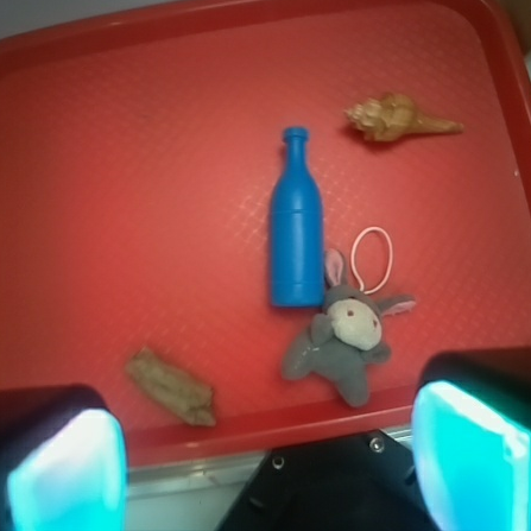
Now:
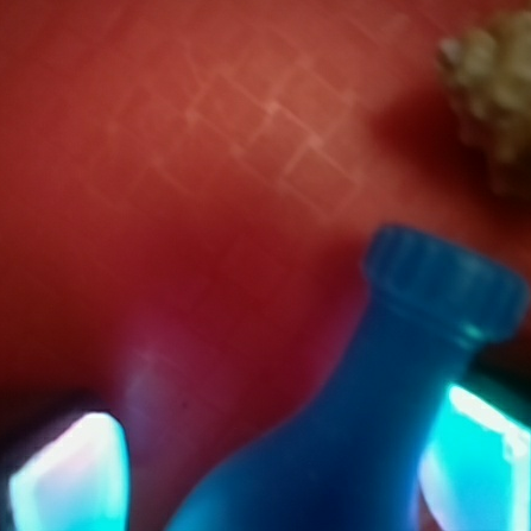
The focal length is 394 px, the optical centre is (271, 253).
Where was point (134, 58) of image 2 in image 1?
[287, 119]
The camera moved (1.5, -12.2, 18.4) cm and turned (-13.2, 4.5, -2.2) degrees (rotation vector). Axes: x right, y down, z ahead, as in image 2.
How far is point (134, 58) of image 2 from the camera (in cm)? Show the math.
Same point in image 1: (287, 119)
Lens distortion: small
Without the rotation = (287, 119) rotated by (13.2, -4.5, 2.2) degrees = (264, 7)
Parallax in x = 264 − 134 = 130 px
Pixels from centre = 264 − 271 = -7 px
Depth = (focal length × move right − pixels from centre × move ahead) / parallax = (394 × 1.5 − (-7) × 18.4) / 130 = (591 − (-128.8)) / 130 = 719.8 / 130 = 5.5 cm
